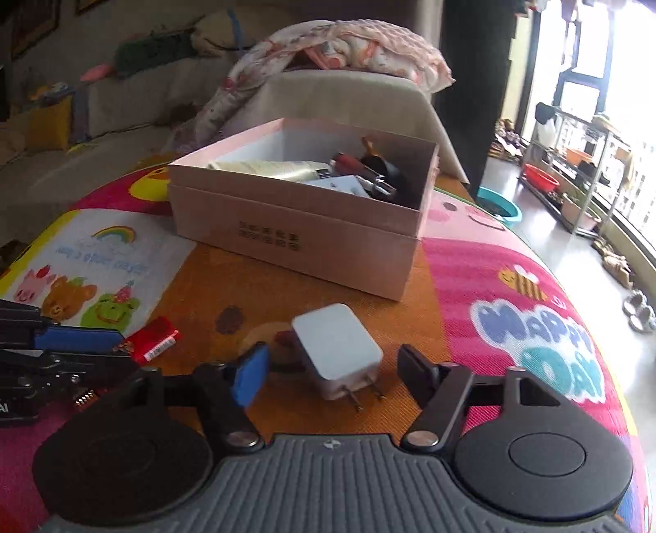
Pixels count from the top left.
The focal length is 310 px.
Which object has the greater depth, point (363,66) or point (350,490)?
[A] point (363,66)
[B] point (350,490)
A
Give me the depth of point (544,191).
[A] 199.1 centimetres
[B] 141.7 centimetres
A
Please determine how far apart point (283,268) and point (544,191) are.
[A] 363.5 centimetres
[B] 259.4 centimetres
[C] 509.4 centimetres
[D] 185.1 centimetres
B
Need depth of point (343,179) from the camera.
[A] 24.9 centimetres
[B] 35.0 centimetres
A
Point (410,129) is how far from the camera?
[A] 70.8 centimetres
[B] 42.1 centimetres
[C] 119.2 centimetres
B
